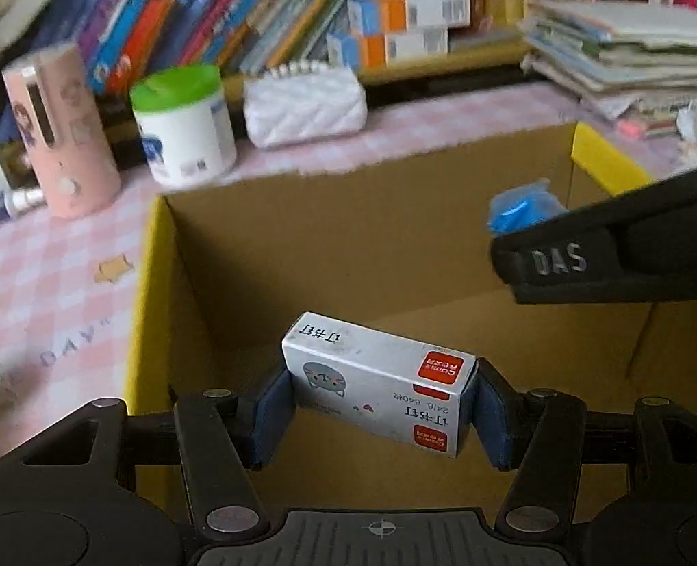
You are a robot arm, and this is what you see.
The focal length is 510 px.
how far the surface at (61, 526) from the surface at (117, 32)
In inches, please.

23.3

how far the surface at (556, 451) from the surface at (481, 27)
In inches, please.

27.2

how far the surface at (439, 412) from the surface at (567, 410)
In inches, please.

1.4

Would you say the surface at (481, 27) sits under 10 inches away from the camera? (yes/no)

No.

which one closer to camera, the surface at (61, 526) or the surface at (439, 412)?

surface at (61, 526)

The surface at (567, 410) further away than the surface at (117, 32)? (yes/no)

No.

